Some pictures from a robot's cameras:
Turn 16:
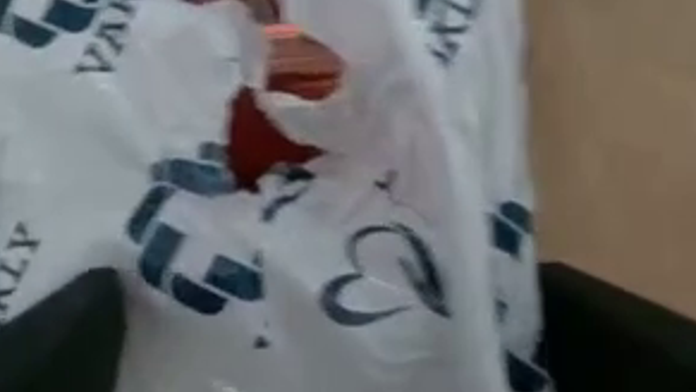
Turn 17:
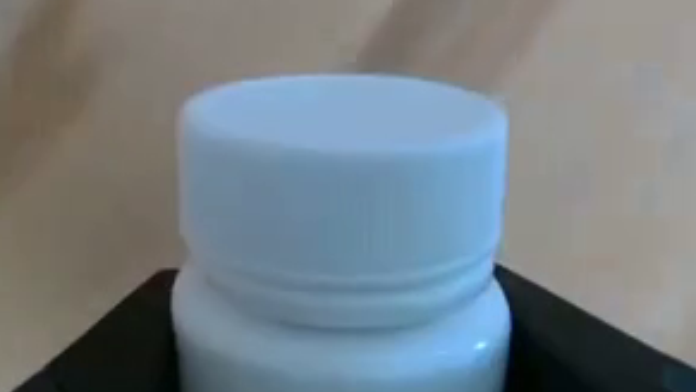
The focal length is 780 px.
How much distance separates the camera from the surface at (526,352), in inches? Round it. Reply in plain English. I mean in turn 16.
Seen from the camera, the surface at (526,352) lies at a depth of 4in.
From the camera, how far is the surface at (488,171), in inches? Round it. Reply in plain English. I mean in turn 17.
By my estimate, the surface at (488,171) is 3in from the camera.
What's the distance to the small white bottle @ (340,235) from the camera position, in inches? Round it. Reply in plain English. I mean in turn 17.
Looking through the camera, the small white bottle @ (340,235) is about 3in away.
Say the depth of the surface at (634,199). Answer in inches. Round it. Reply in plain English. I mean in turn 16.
The scene depth at the surface at (634,199) is 5in.
